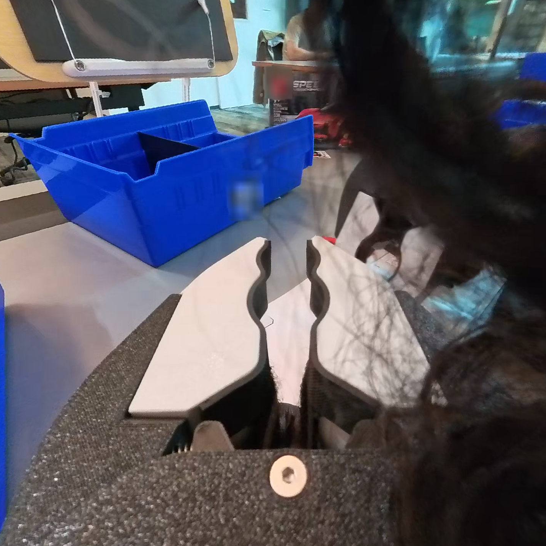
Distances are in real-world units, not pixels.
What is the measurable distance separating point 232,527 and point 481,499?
0.125 ft

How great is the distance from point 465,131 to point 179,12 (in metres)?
0.576

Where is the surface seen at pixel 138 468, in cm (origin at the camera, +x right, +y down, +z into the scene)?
(-2.3, 3.4, 5.7)

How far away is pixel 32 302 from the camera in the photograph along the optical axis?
27.9cm

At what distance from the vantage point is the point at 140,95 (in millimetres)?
1544

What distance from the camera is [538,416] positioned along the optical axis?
0.057 m

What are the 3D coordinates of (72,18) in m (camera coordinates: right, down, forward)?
(-0.247, -0.318, 0.383)

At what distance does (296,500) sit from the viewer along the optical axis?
1.92 inches

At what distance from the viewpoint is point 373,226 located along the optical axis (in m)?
0.213

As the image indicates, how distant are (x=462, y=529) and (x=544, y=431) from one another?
26 millimetres

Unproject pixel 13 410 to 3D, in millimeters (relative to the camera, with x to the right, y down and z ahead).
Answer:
(-156, 82, 200)

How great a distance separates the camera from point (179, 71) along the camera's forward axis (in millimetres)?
466

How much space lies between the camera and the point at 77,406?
68 mm

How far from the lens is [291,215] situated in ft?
1.339

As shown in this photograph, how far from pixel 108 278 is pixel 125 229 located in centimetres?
5.0

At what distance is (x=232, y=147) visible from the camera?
31.5 centimetres
